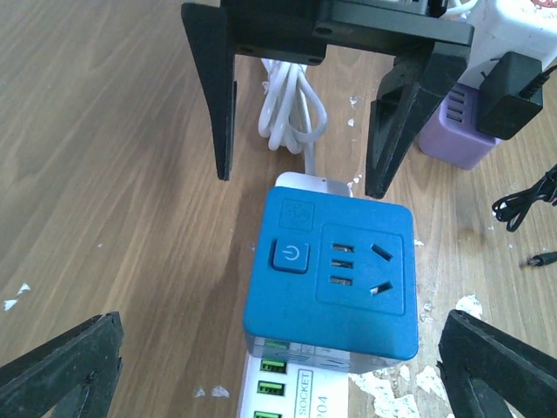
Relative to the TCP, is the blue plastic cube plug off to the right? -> yes
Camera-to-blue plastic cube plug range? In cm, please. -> around 12.1 cm
